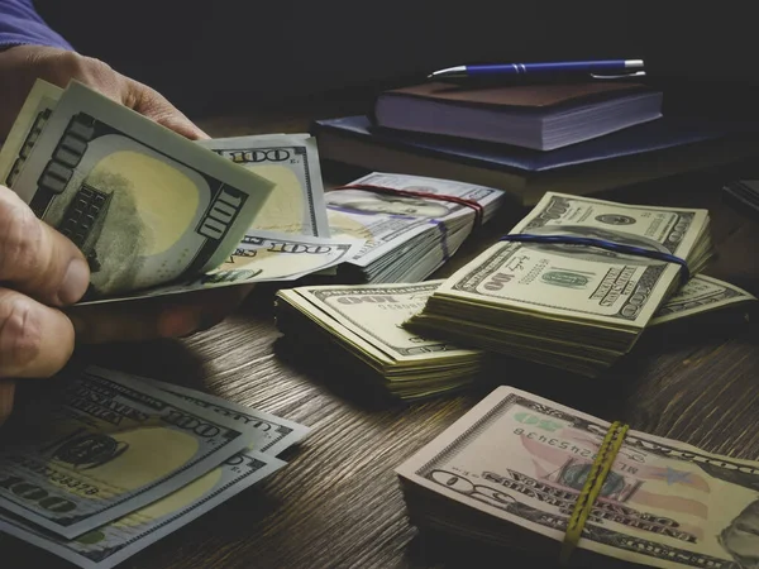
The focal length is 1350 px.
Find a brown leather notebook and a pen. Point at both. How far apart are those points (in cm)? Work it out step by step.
Brown leather notebook: at (519, 111), depth ≈ 78.1 cm
Pen: at (544, 70), depth ≈ 84.5 cm
Difference in the image plane ≈ 4.1 cm
Depth difference = 84.5 - 78.1 = 6.4 cm
Distance = sqrt(difference in the image plane^2 + depth difference^2) = sqrt(4.1^2 + 6.4^2) = 7.6 cm
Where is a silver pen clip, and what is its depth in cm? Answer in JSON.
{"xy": [619, 76], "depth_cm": 86.3}
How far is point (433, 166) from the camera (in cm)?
82.2
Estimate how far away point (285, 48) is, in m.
1.147
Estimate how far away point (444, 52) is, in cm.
115.9
